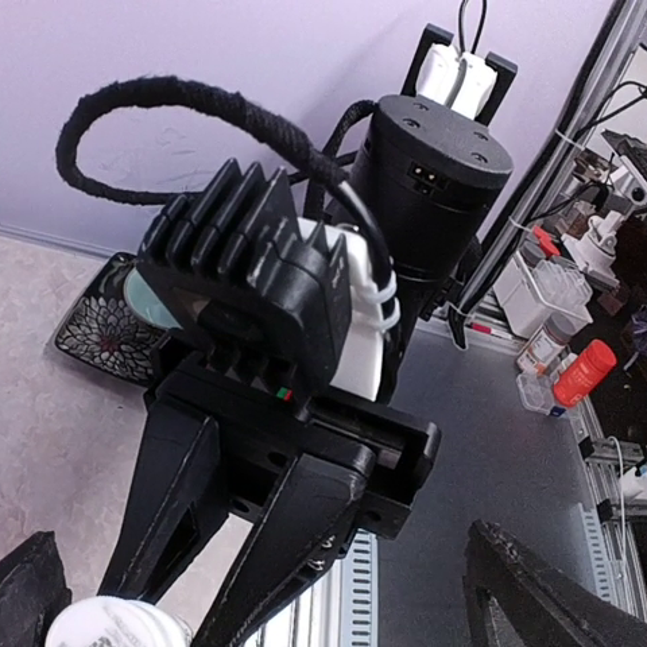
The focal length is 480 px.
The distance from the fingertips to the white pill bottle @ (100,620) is 37 mm.
